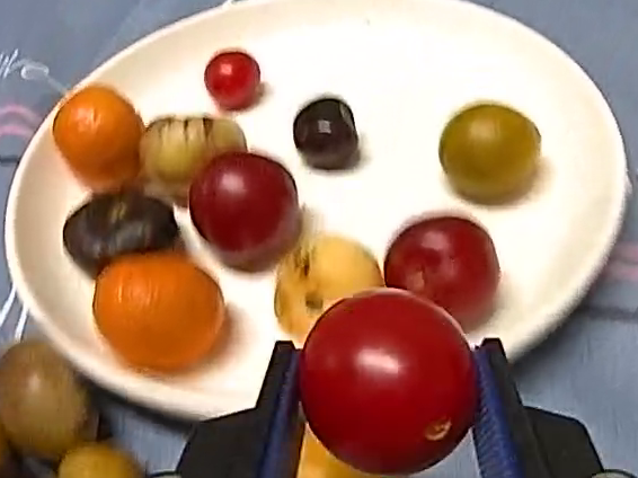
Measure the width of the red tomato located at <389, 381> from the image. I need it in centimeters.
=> 2.8 cm
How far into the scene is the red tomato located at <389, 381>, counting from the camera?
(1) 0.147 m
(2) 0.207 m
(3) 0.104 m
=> (3) 0.104 m
